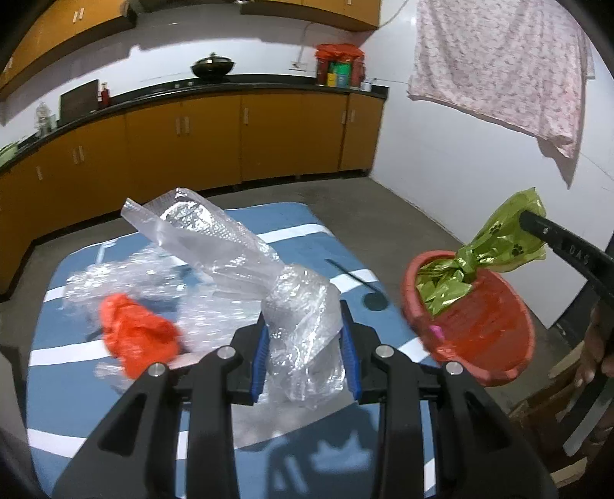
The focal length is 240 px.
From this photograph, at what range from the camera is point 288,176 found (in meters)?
1.77

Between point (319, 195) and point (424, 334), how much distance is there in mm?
1484

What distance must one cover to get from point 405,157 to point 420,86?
0.59m

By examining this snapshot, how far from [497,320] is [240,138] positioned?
1576mm

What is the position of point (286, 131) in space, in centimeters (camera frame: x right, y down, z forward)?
(-13.3, -81.8, 147.7)

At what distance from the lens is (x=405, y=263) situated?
45.25 inches

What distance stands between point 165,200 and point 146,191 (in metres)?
1.59

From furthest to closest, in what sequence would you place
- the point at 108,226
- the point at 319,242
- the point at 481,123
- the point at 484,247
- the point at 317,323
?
the point at 108,226, the point at 481,123, the point at 319,242, the point at 484,247, the point at 317,323

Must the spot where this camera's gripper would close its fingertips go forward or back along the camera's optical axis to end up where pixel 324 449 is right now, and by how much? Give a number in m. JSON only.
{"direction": "forward", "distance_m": 0.022}

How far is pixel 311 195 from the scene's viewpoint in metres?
1.64

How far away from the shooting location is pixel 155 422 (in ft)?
0.13

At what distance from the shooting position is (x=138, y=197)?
1.27m

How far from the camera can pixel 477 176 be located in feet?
3.67

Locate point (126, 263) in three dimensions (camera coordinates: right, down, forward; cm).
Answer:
(-22.6, 1.6, 23.5)

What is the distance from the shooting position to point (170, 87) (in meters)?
1.12

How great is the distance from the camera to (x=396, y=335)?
0.825 ft

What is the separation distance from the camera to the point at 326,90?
138.5 centimetres

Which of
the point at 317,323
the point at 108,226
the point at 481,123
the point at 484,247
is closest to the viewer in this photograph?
the point at 317,323

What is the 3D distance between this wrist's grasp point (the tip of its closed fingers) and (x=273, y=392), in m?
0.12

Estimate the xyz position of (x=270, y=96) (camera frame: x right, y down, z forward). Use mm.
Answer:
(-230, -992, 1269)

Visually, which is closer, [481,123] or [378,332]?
[378,332]

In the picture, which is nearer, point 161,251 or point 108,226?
point 161,251

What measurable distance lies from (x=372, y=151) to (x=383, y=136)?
179 mm

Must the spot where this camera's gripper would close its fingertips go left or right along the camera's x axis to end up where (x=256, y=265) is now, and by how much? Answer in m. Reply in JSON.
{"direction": "left", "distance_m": 0.023}

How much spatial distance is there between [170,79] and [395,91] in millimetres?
1781

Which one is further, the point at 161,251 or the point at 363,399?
the point at 161,251

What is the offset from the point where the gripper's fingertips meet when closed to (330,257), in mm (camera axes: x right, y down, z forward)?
(37, -25, 226)
